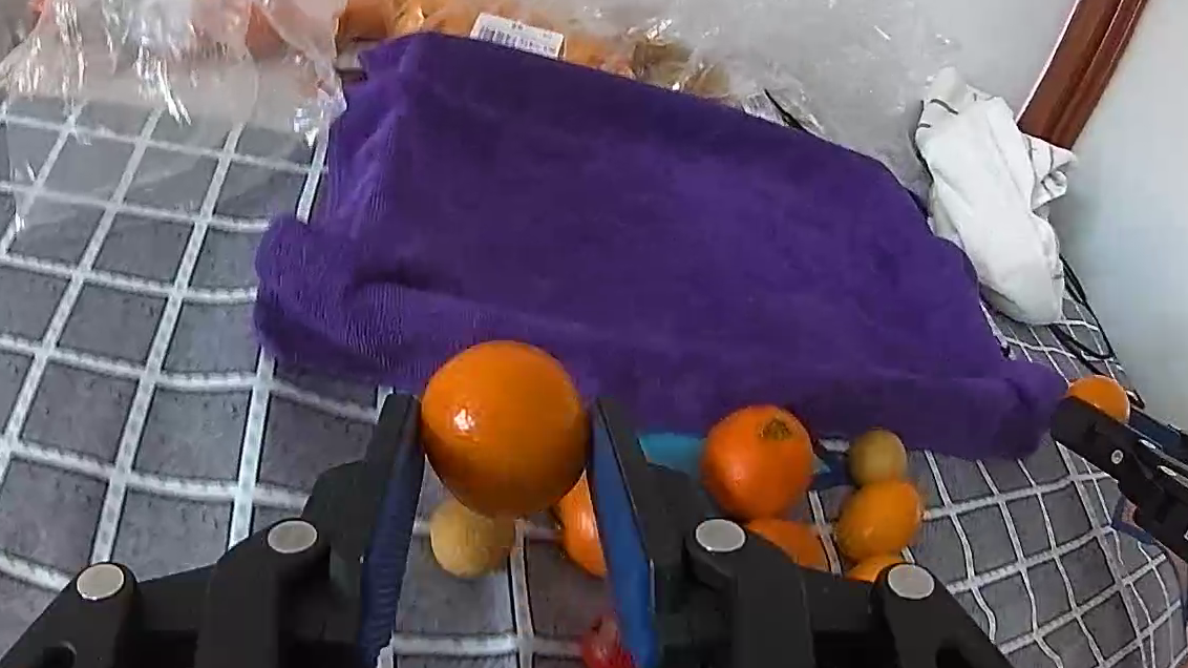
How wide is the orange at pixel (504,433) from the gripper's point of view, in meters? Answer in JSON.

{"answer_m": 0.03}

